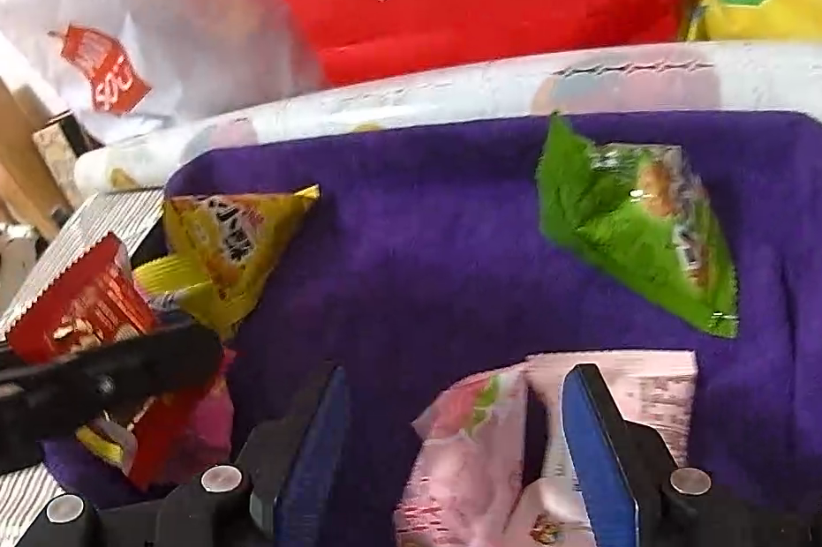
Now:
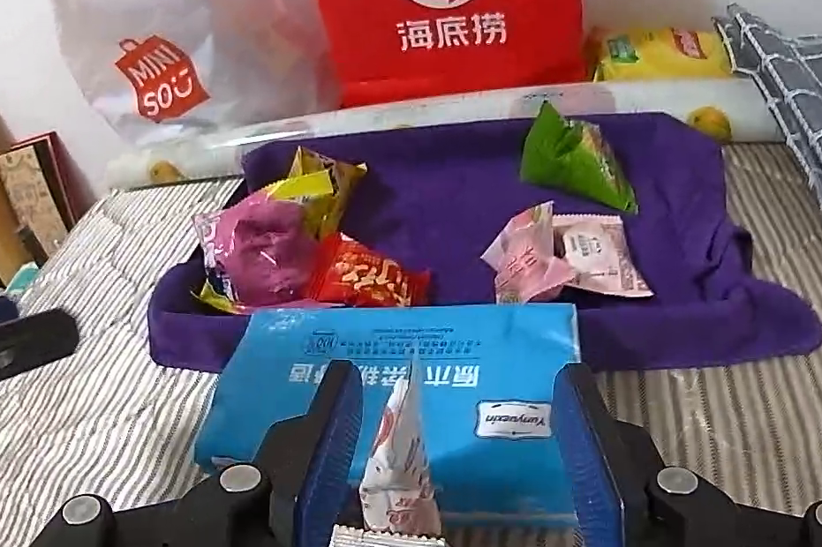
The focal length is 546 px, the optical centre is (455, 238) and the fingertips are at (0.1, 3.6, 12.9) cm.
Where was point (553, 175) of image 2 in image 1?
[580, 250]
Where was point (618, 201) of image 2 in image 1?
[699, 312]
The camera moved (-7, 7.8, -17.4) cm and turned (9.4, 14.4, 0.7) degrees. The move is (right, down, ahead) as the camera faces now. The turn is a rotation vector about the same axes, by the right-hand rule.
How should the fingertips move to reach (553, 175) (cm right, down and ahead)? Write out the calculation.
In image 1: (580, 250)
Lens distortion: small
With the camera's turn undone = (580, 250) rotated by (-9.4, -14.4, -0.7) degrees = (442, 339)
Shift in y = 339 - 175 = 164 px
Pixels from centre = 339 - 238 = 101 px
Depth = (focal length * move down - pixels from centre * move ahead) / shift = (546 * 7.8 - 101 * (-17.4)) / 164 = (4258.8 - (-1757.4)) / 164 = 6016.2 / 164 = 36.7 cm
Right of the camera = (x - centre x) * depth / focal length = (553 - 455) * 36.7 / 546 = 6.6 cm
Down from the camera = (y - centre y) * depth / focal length = (175 - 238) * 36.7 / 546 = -4.2 cm
From the fingertips = (right, down, depth) - fingertips = (6.6, -4.2, 36.7) - (0.1, 3.6, 12.9) = (6.5, -7.8, 23.8) cm
Between the fingers? no
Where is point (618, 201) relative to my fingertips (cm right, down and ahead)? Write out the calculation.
In image 1: (699, 312)
Lens distortion: large, but it mostly cancels out here
With the camera's turn undone = (699, 312) rotated by (-9.4, -14.4, -0.7) degrees = (555, 395)
Shift in y = 395 - 201 = 194 px
Pixels from centre = 395 - 238 = 157 px
Depth = (focal length * move down - pixels from centre * move ahead) / shift = (546 * 7.8 - 157 * (-17.4)) / 194 = (4258.8 - (-2731.8)) / 194 = 6990.6 / 194 = 36.0 cm
Right of the camera ~ 11.1 cm
Down from the camera ~ -2.5 cm
From the fingertips = (right, down, depth) - fingertips = (11.1, -2.5, 36.0) - (0.1, 3.6, 12.9) = (11.0, -6.1, 23.1) cm
Between the fingers? no
